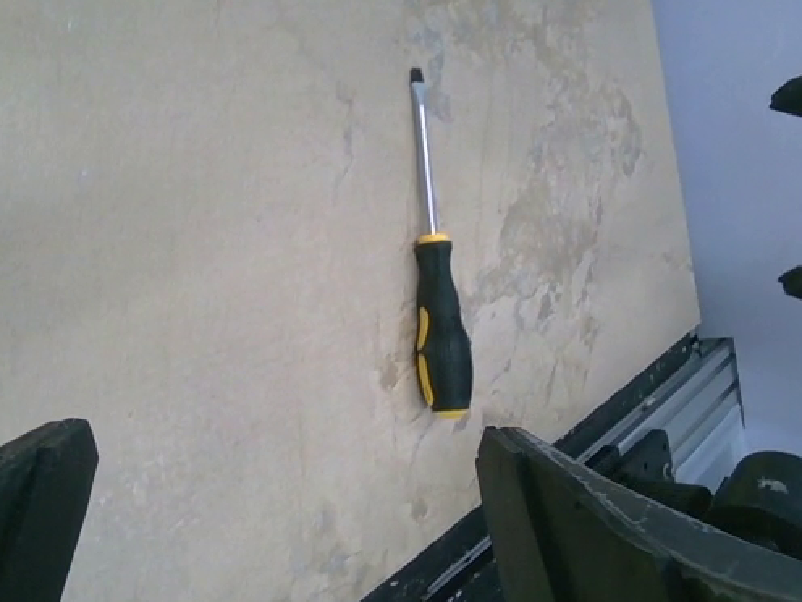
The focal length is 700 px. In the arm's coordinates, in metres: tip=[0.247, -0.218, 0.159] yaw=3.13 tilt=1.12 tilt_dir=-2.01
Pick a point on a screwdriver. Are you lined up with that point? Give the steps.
Screwdriver: pixel (440, 339)
Spot straight below the gripper: (40, 421)
Gap right in the picture ≈ 0.206 m
Gap up in the picture ≈ 0.044 m
Picture right, in the arm's axes = (cos(yaw), sin(yaw)) = (cos(3.13), sin(3.13)) = (-1.000, 0.012)
Picture up, in the arm's axes = (-sin(yaw), cos(yaw)) = (-0.012, -1.000)
Move = gap right * picture right + gap up * picture up = 0.206 * (-1.000, 0.012) + 0.044 * (-0.012, -1.000) = (-0.207, -0.042) m
Target = tip + move = (0.247, -0.218) + (-0.207, -0.042) = (0.040, -0.260) m
Distance to move = sqrt((-0.207)^2 + (-0.042)^2) = 0.211 m
Lined up (within 0.02 m)? 0.211 >= 0.02, so no
